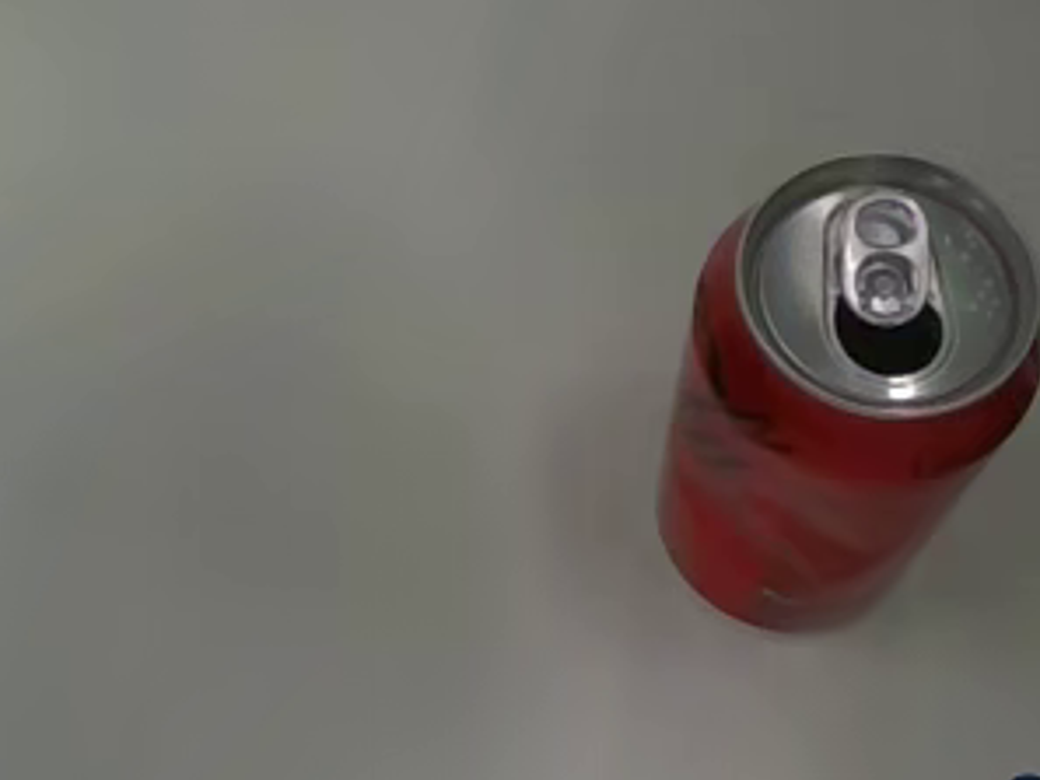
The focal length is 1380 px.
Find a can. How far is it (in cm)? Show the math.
Pixel: (835, 372)
Edges: (699, 280), (960, 486)
Apparent span = sqrt((960 - 699)^2 + (486 - 280)^2) = 333 px
Real span: about 6.2 cm
Depth = focal length * real span / apparent span = 1380 * 6.2 / 333 = 25.7 cm
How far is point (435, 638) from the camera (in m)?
0.348
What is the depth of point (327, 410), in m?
0.376
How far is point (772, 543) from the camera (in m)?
0.292
